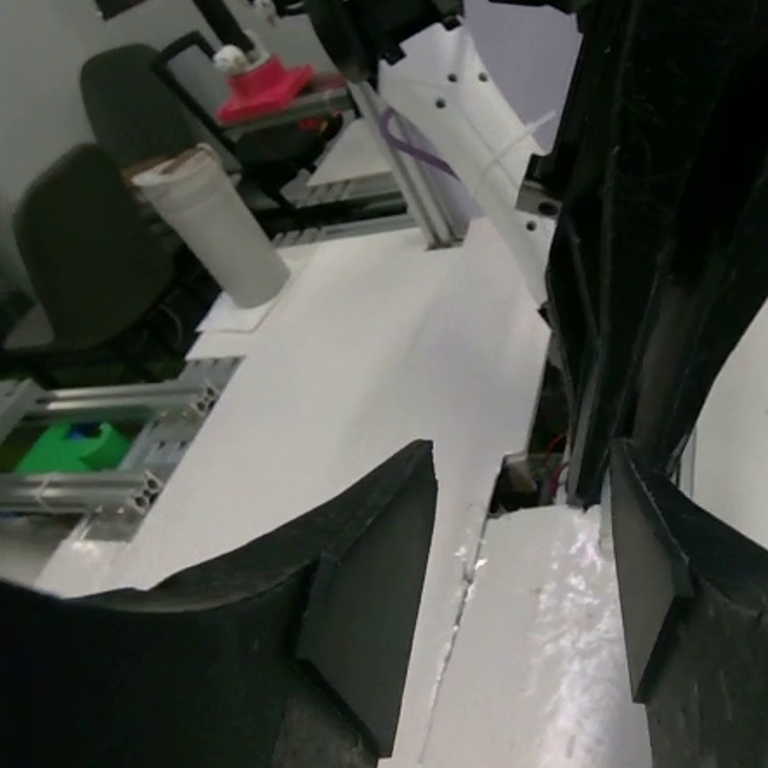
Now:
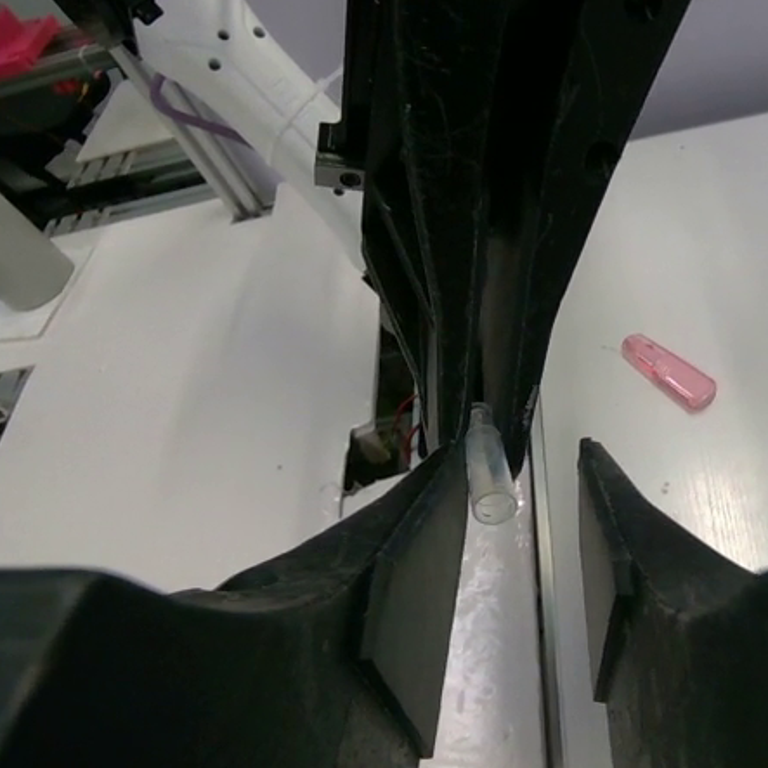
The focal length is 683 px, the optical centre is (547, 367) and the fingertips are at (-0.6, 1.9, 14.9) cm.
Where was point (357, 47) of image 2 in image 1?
[579, 91]
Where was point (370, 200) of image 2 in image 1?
[561, 230]
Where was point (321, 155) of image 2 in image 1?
[526, 183]
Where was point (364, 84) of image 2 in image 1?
[580, 123]
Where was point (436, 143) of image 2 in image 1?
[635, 185]
